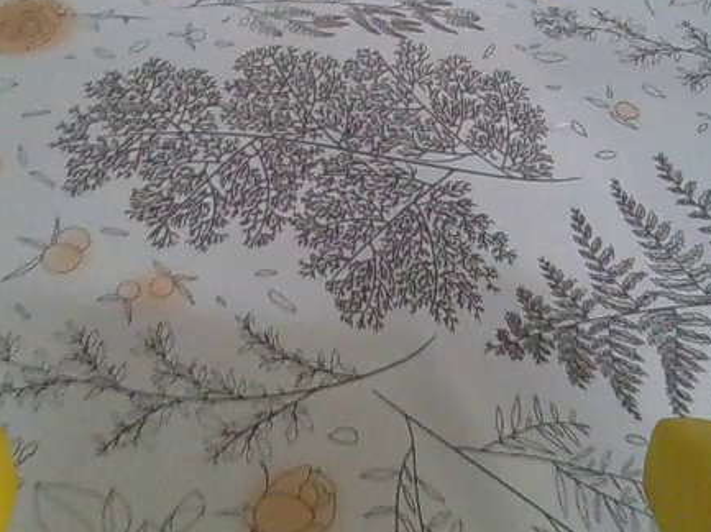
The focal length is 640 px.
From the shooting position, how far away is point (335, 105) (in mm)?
207

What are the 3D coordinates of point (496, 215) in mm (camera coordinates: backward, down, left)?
(-191, -15, -41)

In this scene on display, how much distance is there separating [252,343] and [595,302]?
0.09 m

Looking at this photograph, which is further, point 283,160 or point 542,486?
point 283,160

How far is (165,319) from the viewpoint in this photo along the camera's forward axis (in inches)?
6.68

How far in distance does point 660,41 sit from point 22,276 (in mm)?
226

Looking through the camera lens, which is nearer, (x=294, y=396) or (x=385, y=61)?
(x=294, y=396)

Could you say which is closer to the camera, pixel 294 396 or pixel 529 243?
pixel 294 396

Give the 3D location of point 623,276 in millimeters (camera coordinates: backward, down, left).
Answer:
(-184, 3, -75)

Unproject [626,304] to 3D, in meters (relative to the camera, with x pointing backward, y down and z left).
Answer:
(-0.180, 0.010, -0.074)

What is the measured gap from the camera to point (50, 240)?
178 mm

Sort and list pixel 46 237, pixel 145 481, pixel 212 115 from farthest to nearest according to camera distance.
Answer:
pixel 212 115, pixel 46 237, pixel 145 481

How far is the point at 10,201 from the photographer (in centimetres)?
18.3

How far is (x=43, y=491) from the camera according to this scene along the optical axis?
5.85 inches

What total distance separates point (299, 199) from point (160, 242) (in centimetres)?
4.2

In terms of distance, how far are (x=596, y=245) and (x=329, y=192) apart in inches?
3.12

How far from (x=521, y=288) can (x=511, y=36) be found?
100 mm

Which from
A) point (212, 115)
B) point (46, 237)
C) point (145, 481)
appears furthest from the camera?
point (212, 115)

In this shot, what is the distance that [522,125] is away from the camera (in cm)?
20.8

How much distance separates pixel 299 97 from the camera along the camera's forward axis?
0.681 ft

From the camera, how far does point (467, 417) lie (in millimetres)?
163

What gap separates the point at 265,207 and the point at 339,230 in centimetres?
2.3

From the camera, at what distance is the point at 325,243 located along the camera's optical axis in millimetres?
183
